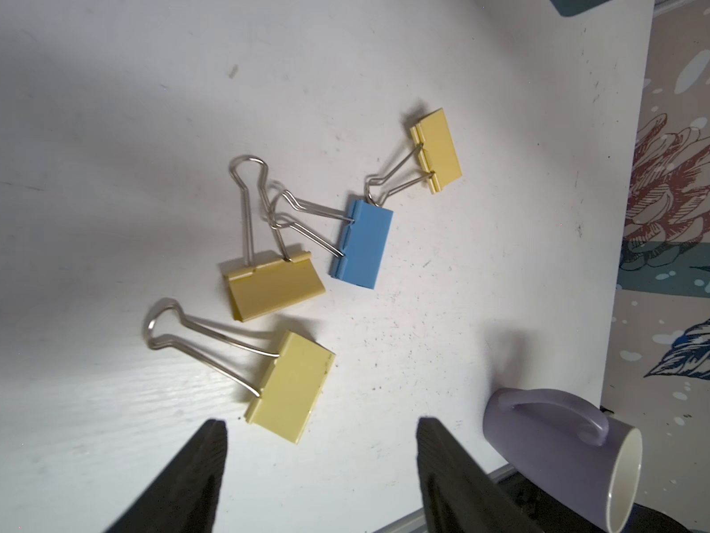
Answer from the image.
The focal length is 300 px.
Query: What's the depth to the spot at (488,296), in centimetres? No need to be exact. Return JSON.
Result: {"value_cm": 32}
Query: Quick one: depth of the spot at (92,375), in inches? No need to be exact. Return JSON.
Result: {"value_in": 5}
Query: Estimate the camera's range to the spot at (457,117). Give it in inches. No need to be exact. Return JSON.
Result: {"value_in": 11}
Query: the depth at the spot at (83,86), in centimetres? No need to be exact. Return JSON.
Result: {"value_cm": 11}
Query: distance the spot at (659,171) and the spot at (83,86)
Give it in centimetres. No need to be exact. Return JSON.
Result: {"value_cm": 83}
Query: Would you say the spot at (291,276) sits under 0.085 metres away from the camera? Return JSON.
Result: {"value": false}
